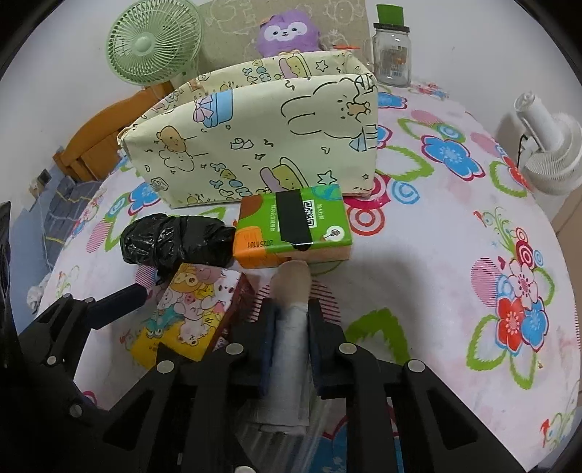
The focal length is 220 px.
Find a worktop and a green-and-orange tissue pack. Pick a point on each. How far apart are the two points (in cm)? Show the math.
Worktop: pixel (437, 262), depth ≈ 12.8 cm
Green-and-orange tissue pack: pixel (295, 225), depth ≈ 13.4 cm
Difference in the image plane ≈ 9.9 cm
Depth difference = 13.4 - 12.8 = 0.6 cm
Total distance = sqrt(difference in the image plane^2 + depth difference^2) = sqrt(9.9^2 + 0.6^2) = 9.9 cm
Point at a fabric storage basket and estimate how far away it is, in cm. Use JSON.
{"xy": [255, 145], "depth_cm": 13.4}
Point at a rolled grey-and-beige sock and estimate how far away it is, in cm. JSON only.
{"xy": [291, 309], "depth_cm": 10.8}
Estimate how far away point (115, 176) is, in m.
0.32
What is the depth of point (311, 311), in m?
0.10
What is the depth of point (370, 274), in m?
0.13
